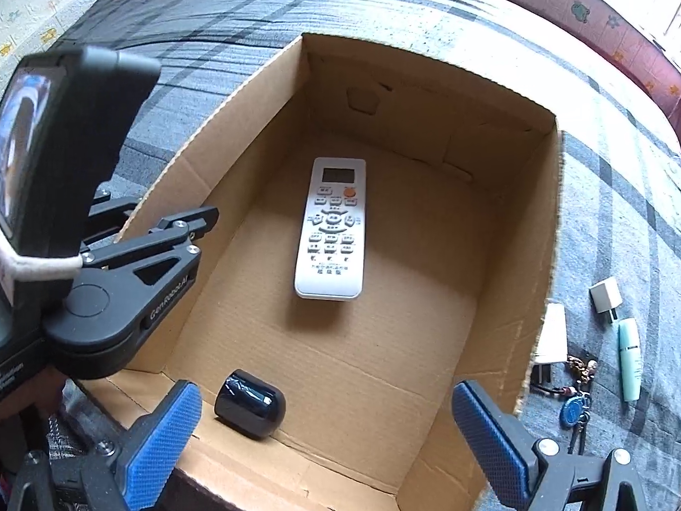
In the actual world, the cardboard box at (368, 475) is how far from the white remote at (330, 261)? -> approx. 16.1 centimeters
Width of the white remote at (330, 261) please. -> approx. 4.7 centimeters
